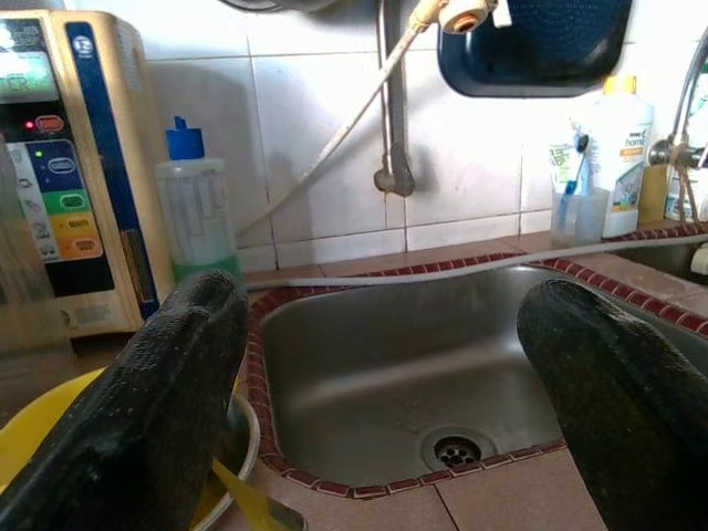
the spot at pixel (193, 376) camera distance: 7.0 cm
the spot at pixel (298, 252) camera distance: 62.2 cm
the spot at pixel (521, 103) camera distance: 64.6 cm
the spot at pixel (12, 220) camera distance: 30.0 cm
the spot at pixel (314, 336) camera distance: 55.8 cm
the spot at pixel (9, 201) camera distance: 30.1 cm
